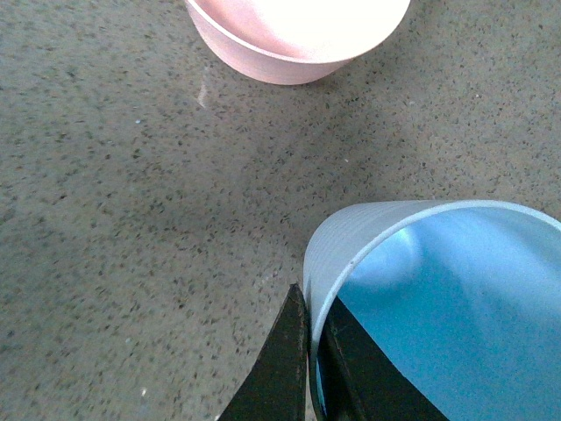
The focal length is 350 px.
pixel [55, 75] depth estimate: 16.6cm
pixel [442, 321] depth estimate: 13.9cm
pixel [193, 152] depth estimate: 17.6cm
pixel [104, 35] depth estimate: 17.4cm
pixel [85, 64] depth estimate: 17.0cm
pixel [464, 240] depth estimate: 13.0cm
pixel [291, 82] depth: 18.1cm
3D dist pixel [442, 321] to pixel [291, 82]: 13.3cm
